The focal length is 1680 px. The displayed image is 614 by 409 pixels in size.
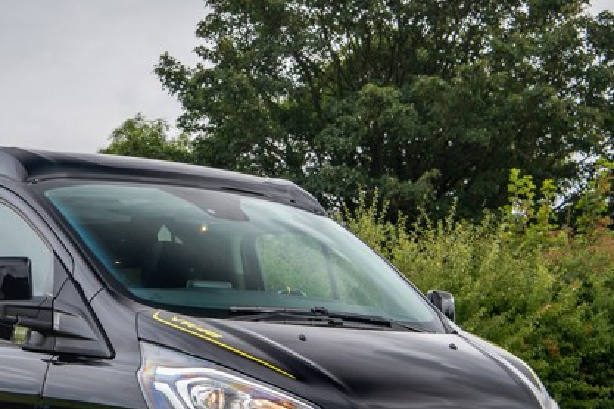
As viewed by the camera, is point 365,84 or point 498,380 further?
point 365,84

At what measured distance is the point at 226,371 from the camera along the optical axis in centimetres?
662

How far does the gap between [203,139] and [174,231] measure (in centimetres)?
4122

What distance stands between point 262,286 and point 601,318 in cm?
1541

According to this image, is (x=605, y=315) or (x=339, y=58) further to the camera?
(x=339, y=58)

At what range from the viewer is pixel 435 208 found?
4524 centimetres

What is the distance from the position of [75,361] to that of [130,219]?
0.91 meters

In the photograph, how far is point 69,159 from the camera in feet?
26.3

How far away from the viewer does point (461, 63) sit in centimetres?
4759

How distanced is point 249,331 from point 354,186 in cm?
3824

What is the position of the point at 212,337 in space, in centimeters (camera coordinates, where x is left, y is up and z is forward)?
(38, -53, 675)

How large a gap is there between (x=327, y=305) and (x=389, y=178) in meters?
36.8

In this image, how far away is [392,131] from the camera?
1806 inches

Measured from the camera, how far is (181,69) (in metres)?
49.7

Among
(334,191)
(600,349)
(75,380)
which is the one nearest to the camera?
(75,380)

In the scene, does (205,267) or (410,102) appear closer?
(205,267)

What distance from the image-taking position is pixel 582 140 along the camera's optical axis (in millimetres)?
47093

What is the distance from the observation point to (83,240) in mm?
7379

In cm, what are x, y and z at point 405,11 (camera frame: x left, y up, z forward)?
(-273, 541, 4802)

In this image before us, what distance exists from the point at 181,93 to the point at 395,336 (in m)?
42.3

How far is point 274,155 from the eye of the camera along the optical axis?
4842cm

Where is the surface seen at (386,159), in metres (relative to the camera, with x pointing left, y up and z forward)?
(-2.18, 1.23, 47.05)

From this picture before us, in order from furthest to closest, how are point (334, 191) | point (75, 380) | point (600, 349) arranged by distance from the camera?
point (334, 191), point (600, 349), point (75, 380)
